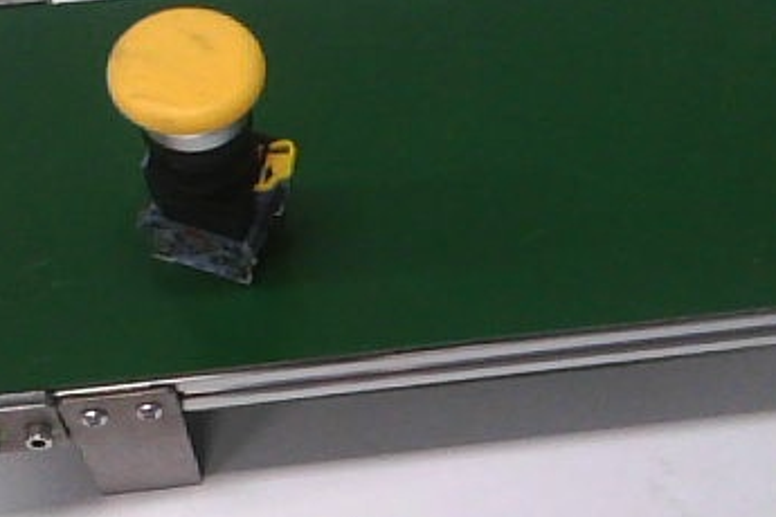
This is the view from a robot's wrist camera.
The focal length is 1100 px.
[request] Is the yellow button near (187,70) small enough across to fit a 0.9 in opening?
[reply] no
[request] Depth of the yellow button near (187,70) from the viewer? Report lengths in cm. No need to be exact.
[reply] About 27 cm from the camera.
